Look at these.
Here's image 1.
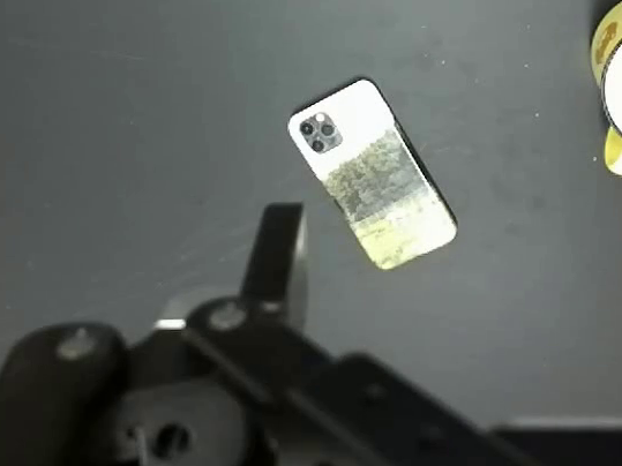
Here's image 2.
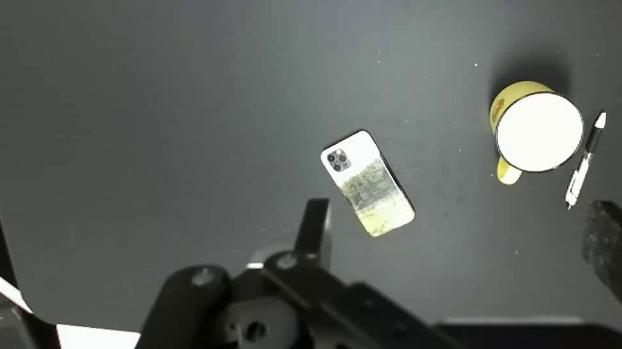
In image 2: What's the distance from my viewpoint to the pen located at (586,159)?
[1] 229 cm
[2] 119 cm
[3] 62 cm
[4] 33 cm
[3] 62 cm
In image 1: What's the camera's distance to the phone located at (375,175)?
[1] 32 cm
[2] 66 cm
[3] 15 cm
[2] 66 cm
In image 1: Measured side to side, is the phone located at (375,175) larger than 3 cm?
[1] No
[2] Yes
[2] Yes
